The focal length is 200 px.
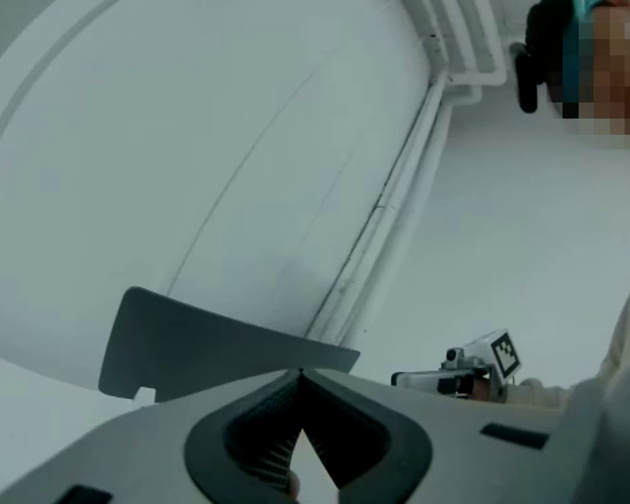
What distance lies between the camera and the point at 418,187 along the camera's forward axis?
99.9 centimetres

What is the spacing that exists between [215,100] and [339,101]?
0.400 metres

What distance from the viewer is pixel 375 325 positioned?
91.3cm

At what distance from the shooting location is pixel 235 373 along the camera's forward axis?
0.405 m

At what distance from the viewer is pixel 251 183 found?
46.7cm

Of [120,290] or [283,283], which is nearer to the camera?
[120,290]

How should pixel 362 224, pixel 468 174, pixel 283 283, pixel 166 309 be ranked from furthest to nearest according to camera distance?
pixel 468 174 > pixel 362 224 > pixel 283 283 > pixel 166 309

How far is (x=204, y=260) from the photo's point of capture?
42.7 centimetres

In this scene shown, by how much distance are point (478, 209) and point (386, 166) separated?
604 millimetres

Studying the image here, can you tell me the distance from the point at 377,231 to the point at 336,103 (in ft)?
1.508

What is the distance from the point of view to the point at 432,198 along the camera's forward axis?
3.589ft

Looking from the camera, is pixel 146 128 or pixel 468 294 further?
pixel 468 294

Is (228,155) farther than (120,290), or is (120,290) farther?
(228,155)

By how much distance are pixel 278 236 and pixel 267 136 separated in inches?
10.21

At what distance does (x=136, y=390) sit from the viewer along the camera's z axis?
0.832 feet

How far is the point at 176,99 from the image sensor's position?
305 mm

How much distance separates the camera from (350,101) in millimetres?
619

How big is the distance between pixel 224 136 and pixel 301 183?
0.240 meters

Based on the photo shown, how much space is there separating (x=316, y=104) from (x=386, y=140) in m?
0.405

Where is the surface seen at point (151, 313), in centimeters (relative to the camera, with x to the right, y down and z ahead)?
(-26.9, 9.7, 26.6)

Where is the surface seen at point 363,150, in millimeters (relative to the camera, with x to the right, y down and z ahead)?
(181, -377, 718)

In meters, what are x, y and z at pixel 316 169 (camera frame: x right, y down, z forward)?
(0.006, -0.247, 0.591)

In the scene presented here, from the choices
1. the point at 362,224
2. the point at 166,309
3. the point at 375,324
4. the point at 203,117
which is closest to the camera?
the point at 166,309
